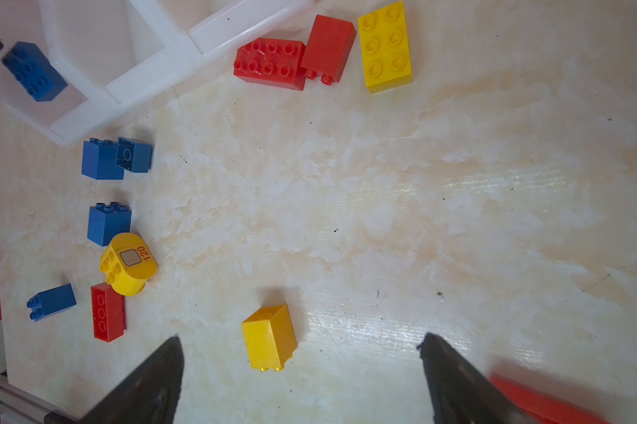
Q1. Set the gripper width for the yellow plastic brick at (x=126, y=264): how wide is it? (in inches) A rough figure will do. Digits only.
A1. 2

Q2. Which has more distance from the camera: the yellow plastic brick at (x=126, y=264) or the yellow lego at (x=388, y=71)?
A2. yellow plastic brick

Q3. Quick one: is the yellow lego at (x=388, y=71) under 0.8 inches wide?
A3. No

